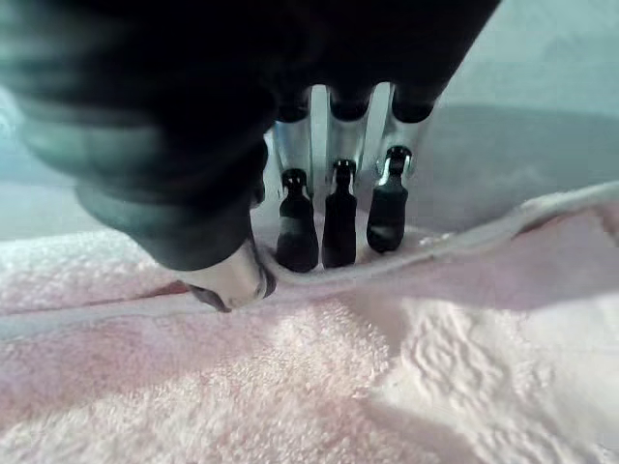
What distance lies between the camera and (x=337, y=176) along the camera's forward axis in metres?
0.120

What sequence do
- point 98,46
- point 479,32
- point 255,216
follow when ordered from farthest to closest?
point 255,216 → point 479,32 → point 98,46

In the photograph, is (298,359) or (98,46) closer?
(98,46)

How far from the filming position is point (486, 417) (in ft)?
0.397

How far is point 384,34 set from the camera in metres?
0.054

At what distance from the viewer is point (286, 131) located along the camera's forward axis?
0.105 meters

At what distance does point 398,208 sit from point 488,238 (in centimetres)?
4.9

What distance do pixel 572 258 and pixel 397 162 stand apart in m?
0.097

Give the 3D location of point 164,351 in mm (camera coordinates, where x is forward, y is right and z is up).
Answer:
(128, -60, -47)

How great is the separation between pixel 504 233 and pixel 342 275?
0.257 feet

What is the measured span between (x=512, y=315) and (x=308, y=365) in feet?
0.308

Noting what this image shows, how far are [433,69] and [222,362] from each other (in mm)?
128

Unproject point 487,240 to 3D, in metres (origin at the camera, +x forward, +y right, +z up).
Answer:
(0.132, 0.085, 0.001)

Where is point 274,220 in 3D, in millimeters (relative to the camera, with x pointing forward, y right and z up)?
(132, -12, 10)

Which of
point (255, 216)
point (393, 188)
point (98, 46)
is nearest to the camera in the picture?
point (98, 46)

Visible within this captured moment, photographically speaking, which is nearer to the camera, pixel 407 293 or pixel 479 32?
pixel 479 32

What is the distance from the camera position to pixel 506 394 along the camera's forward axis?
0.397 feet

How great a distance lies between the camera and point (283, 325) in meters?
0.128

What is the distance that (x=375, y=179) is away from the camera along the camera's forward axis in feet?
0.406

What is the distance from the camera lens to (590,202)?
0.134 metres

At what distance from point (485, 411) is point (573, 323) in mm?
56

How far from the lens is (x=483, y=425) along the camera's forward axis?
121mm
